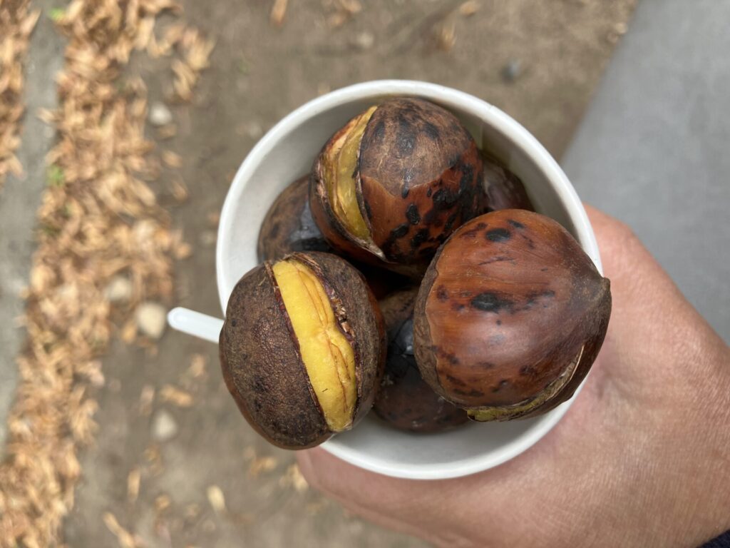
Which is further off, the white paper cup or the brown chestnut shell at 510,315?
The white paper cup is farther.

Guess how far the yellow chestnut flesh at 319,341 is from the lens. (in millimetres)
The camera is 174 mm from the yellow chestnut flesh at 319,341.

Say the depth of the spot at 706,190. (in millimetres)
Looks like 268 mm.

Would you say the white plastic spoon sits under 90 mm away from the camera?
no

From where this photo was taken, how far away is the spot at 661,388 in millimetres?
The spot at 661,388 sits about 217 mm away.

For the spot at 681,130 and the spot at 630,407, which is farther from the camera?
The spot at 681,130.

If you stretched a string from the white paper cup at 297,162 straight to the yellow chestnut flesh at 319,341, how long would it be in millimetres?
They're about 48 mm apart.

